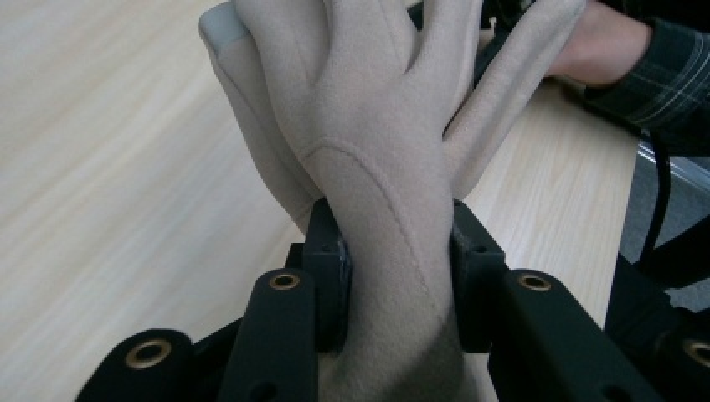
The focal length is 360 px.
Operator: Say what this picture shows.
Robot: A black two-jawed gripper is holding a beige fabric glove over a light wood-grain table.
Operator: From where this photo was taken, how far away is point (x=384, y=114)? (in cm) Reply in plain English.
Robot: Approximately 9 centimetres.
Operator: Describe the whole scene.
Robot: Black gripper jaws reach up from the bottom of the view and pinch a soft beige glove, whose fingers spread toward the top. Beneath it is a pale wood-grain tabletop. At the upper right are part of a person's bare hand or wrist and a dark plaid sleeve, with a dark cable and grey floor beyond the table's edge.
Operator: what is distance of the glove @ (x=369, y=126) to the camera
(in cm) Reply in plain English.
Robot: 9 centimetres, roughly.
Operator: How far away does point (x=89, y=66) sit from the point where this was shot? (in cm) Reply in plain English.
Robot: The camera is 27 centimetres from point (x=89, y=66).
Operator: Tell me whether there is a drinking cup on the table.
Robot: No, there is no drinking cup to be seen on the table.
